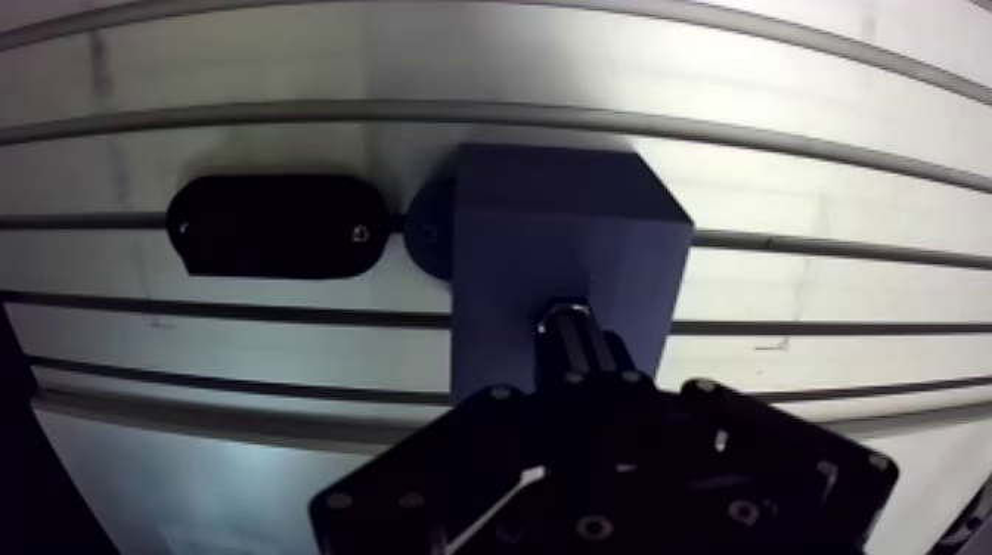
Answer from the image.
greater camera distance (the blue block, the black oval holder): black oval holder
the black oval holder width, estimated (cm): 4.5
